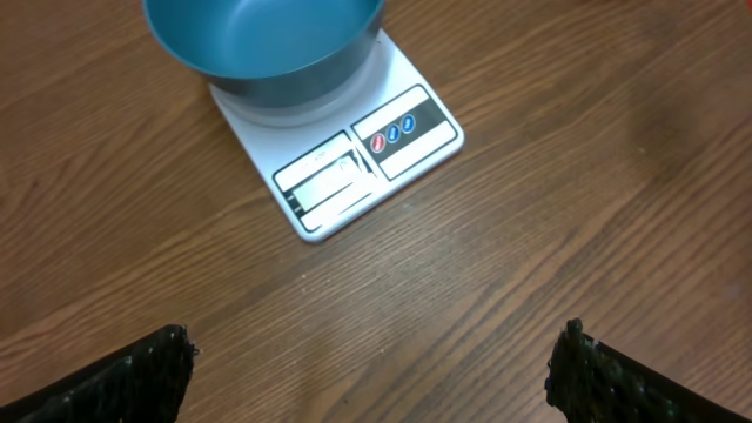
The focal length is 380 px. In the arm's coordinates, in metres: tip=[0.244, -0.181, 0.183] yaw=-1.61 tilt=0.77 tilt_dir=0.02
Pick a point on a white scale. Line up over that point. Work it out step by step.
White scale: at (337, 148)
Where the gripper would land: (390, 340)
Gap right in the picture ≈ -0.041 m
Gap up in the picture ≈ 0.142 m
Picture right, in the arm's axes = (cos(yaw), sin(yaw)) = (cos(-1.61), sin(-1.61)) = (-0.039, -0.999)
Picture up, in the arm's axes = (-sin(yaw), cos(yaw)) = (0.999, -0.039)
Move = gap right · picture right + gap up · picture up = -0.041 · (-0.039, -0.999) + 0.142 · (0.999, -0.039) = (0.143, 0.035) m
Goal = tip + move = (0.244, -0.181) + (0.143, 0.035) = (0.387, -0.146) m
Length of the move = √(0.143² + 0.035²) = 0.147 m
Lined up before moving (within 0.02 m)? 0.147 ≥ 0.02, so no
